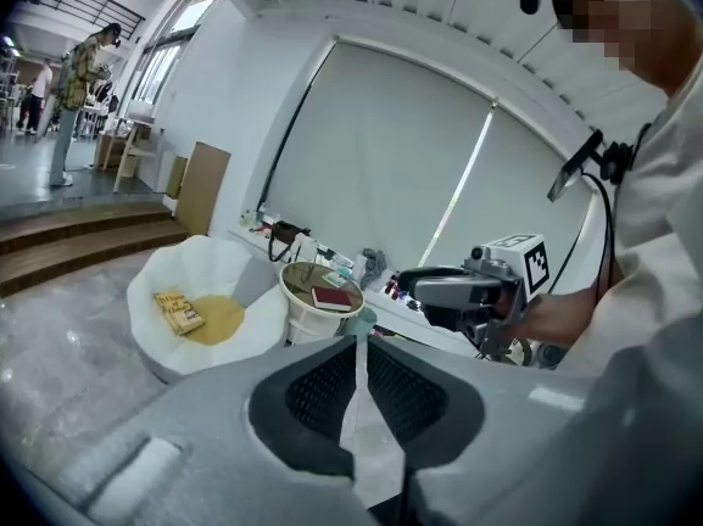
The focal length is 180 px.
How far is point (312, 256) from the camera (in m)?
1.582
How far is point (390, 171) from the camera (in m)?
1.552
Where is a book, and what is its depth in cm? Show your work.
Location: (327, 298)
Opposite edges: (312, 296), (351, 302)
Span in pixels = sqrt((351 - 312)^2 + (302 - 296)^2) = 39 px
Real span: about 23.0 cm
Distance from the camera = focal length * real span / span in pixels = 180 * 23.0 / 39 = 106.2 cm
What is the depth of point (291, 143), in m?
1.580
